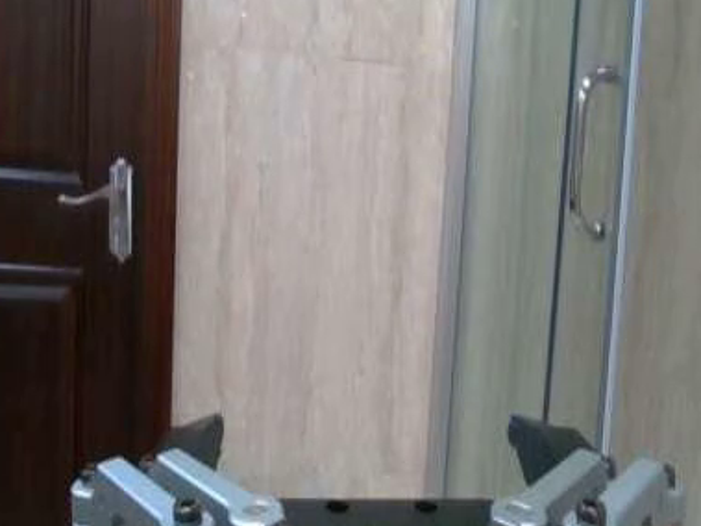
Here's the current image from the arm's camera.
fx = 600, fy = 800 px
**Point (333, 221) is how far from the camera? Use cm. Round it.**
About 117 centimeters.

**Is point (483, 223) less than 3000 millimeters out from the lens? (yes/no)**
Yes.

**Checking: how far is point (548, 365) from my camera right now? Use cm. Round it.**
About 86 centimeters.

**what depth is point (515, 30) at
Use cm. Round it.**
About 113 centimeters.

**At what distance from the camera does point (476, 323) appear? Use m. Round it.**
About 1.21 meters.

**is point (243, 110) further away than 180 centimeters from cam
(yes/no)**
No.

